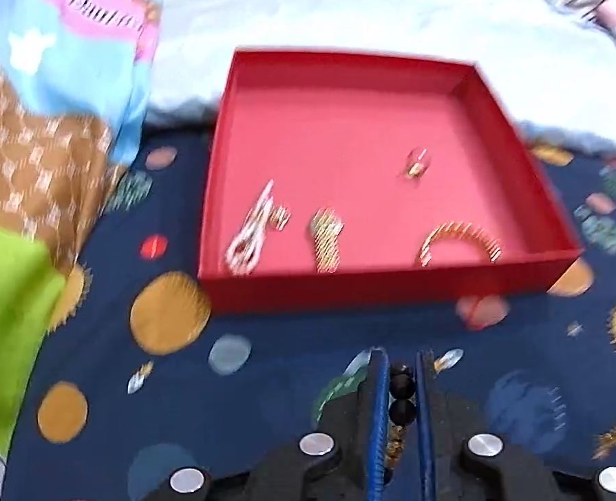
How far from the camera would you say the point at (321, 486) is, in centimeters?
I'd say 7.4 centimeters.
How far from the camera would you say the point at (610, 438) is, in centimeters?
I'd say 19.0 centimeters.
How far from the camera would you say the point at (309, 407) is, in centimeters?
I'd say 21.7 centimeters.
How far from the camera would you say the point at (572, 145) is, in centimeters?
I'd say 42.1 centimeters.
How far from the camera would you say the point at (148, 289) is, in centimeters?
I'd say 26.7 centimeters.
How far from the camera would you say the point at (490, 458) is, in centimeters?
I'd say 6.8 centimeters.
